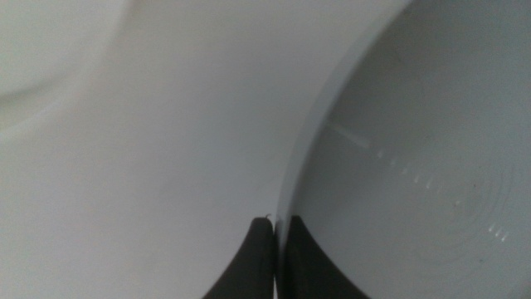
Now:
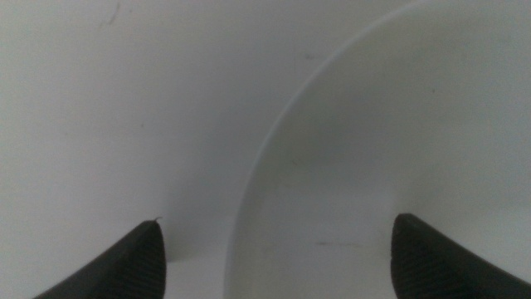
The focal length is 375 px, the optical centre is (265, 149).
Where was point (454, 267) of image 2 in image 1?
on the gripper
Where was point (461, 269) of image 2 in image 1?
on the gripper
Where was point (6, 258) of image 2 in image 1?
out of view
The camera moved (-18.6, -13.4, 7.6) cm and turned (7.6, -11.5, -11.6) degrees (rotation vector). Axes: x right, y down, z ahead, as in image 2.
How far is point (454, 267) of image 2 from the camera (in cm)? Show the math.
In image 1: it moves with the camera, so can't triangulate
Depth ≈ 8.4 cm
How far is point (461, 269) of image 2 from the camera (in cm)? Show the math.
In image 1: it moves with the camera, so can't triangulate
Depth ≈ 8.3 cm
